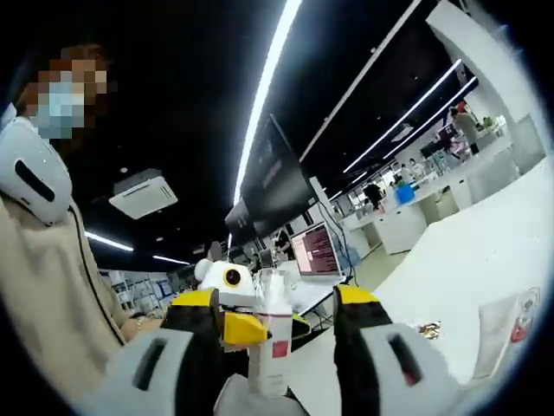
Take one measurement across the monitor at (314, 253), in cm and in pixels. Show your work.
Real size: about 21.1 cm
Edges: (307, 229), (321, 275)
Size in the image = sqrt((321 - 307)^2 + (275 - 229)^2) = 48 px
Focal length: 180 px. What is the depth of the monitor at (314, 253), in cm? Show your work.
Distance = focal length * real size / size in the image = 180 * 21.1 / 48 = 79.1 cm
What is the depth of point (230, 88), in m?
1.71
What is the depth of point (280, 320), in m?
0.12
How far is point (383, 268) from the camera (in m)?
2.35
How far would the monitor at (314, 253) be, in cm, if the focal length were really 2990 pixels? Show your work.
Distance = focal length * real size / size in the image = 2990 * 21.1 / 48 = 1314.4 cm
